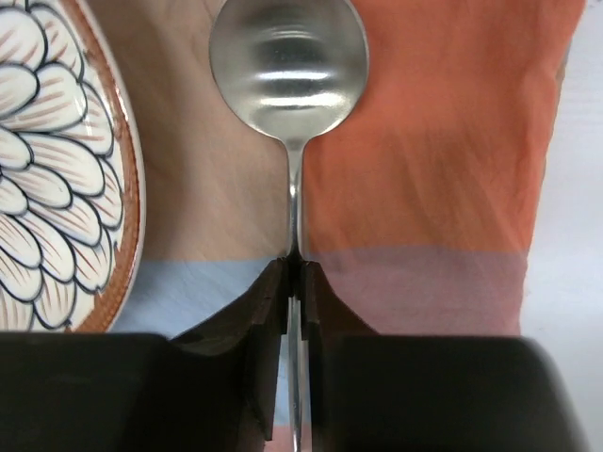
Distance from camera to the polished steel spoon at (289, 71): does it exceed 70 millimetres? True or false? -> True
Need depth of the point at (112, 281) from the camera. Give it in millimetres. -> 134 millimetres
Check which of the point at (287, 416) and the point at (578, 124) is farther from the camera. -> The point at (287, 416)
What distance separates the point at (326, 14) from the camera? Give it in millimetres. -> 115 millimetres
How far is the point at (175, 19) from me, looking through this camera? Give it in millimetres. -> 125 millimetres
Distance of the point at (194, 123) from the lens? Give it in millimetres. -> 136 millimetres
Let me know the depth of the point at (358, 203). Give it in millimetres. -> 147 millimetres
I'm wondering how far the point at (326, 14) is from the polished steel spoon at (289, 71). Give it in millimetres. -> 20 millimetres
